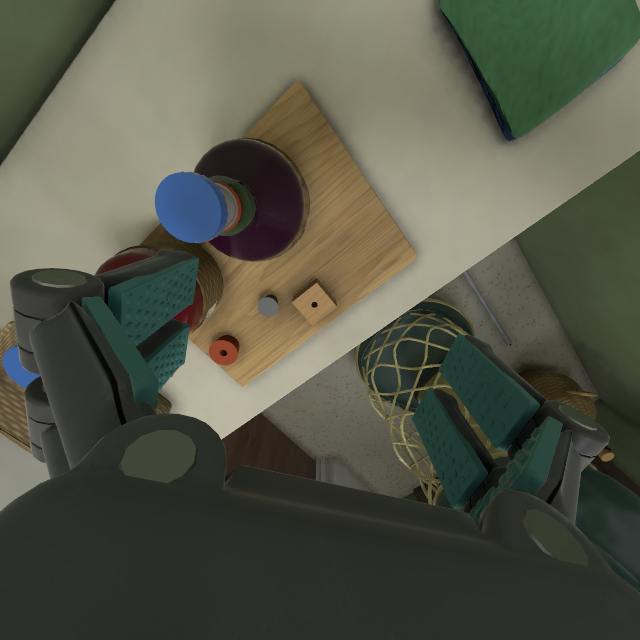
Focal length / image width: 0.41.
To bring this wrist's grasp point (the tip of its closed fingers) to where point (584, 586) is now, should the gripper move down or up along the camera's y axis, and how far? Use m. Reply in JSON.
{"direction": "down", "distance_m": 0.020}

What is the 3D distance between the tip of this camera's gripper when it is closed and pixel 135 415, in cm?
8.8

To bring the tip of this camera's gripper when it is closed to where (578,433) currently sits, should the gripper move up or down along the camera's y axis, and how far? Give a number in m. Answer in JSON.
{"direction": "down", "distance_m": 0.018}

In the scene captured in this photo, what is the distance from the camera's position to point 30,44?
384 millimetres

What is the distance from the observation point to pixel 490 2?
37.5cm

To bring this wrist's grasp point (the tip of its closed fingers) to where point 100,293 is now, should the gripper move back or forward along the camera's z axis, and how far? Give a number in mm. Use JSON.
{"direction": "back", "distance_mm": 61}

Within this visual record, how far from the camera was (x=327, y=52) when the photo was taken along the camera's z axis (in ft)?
1.391

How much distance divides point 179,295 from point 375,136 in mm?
484

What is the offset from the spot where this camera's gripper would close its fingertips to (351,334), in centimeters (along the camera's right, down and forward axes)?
(6.7, 1.8, 47.6)

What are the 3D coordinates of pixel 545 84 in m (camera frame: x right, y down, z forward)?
(0.322, -0.336, 0.409)

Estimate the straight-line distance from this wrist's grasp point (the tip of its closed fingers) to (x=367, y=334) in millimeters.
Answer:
487

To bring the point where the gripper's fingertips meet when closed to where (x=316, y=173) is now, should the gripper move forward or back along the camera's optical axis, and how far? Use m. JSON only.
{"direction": "forward", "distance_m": 0.344}

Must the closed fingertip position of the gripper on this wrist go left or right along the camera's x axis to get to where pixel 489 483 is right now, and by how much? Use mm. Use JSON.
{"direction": "right", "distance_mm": 57}

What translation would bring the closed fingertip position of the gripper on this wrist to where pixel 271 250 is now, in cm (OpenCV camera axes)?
(-6.2, -10.2, 24.2)

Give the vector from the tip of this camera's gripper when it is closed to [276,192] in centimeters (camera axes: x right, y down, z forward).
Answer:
(-4.9, -15.9, 20.0)

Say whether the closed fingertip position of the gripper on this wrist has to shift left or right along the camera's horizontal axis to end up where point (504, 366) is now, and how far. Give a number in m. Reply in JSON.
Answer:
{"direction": "right", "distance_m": 0.066}

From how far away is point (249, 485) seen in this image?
0.039 m

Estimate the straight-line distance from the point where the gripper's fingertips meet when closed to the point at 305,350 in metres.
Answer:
0.495

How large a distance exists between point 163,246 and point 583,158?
0.692 meters

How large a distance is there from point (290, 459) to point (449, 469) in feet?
5.552
